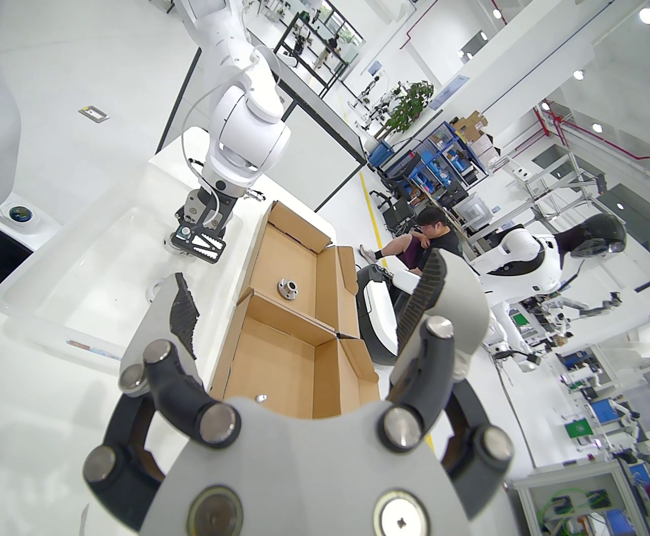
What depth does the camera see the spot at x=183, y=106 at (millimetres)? 933 mm
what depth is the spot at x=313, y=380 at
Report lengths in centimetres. 49.7 cm
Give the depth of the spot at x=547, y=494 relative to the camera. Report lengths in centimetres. 179.3 cm
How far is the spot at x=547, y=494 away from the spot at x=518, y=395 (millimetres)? 2117 mm
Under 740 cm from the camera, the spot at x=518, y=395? yes
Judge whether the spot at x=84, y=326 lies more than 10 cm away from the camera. yes
